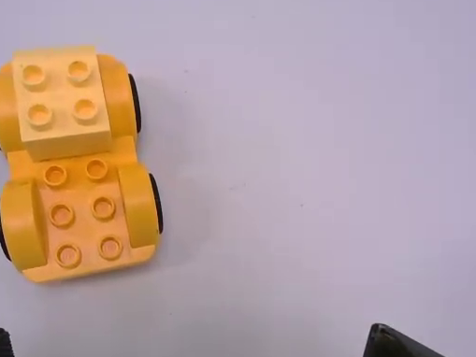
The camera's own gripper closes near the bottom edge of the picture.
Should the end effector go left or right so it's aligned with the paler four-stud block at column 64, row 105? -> Left, no doubt.
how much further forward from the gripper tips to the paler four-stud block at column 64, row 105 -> Roughly 0.070 metres ahead of the tips.
